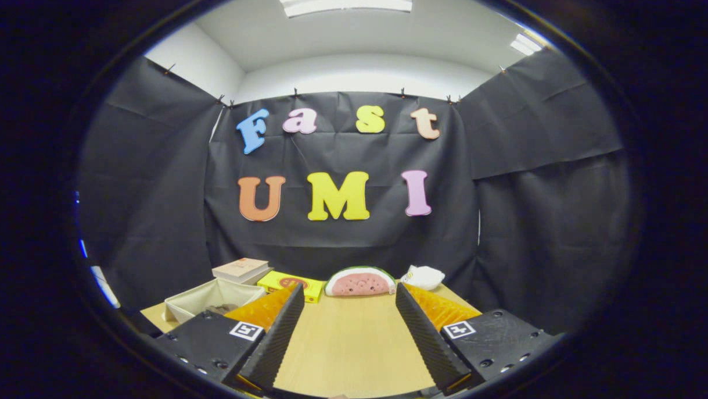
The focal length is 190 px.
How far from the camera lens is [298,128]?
3.800 ft

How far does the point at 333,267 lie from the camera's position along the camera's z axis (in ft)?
3.288

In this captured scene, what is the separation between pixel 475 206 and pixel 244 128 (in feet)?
5.844

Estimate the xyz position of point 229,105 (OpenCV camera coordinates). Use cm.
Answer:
(-118.3, -103.1, 125.5)

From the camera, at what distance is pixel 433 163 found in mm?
1071

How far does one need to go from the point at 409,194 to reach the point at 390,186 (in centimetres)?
12.3

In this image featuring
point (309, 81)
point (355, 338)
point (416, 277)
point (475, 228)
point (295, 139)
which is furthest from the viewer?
point (309, 81)

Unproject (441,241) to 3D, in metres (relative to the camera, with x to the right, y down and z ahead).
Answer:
(0.524, 0.287, 1.008)

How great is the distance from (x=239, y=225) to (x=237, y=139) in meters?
0.757

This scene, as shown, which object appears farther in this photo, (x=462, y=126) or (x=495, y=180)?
(x=462, y=126)

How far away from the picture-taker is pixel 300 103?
120.4 cm

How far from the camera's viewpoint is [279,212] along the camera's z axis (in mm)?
1058

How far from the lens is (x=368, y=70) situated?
4.553 feet

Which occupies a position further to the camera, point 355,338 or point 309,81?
point 309,81

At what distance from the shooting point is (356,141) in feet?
3.705

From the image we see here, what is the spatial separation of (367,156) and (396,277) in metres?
0.855

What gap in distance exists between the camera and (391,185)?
1080 millimetres

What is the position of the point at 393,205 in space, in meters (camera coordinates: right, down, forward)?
(0.225, 0.036, 1.055)

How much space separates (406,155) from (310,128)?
26.09 inches

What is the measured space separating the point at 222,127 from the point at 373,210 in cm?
142.6

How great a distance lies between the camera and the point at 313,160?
43.76 inches

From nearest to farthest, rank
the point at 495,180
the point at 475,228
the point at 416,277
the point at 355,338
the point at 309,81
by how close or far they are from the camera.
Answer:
the point at 355,338, the point at 416,277, the point at 495,180, the point at 475,228, the point at 309,81

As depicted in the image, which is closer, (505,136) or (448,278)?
(505,136)
